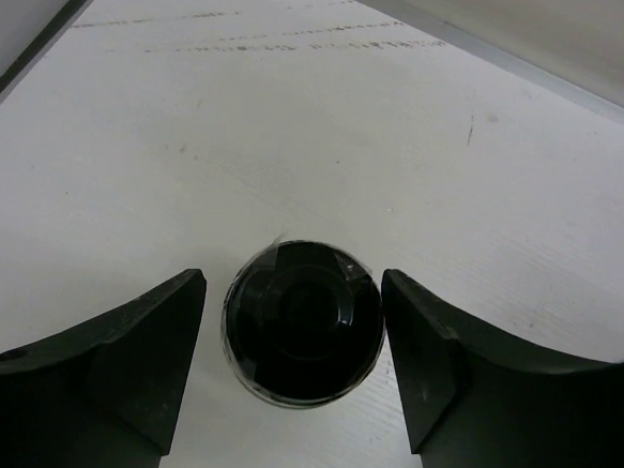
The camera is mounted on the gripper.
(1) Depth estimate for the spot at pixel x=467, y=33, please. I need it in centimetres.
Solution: From the viewpoint of this photo, the spot at pixel x=467, y=33 is 32.4 cm away.
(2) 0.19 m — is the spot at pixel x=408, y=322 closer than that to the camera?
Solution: Yes.
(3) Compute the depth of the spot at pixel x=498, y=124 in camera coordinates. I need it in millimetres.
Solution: The distance from the camera to the spot at pixel x=498, y=124 is 300 mm.
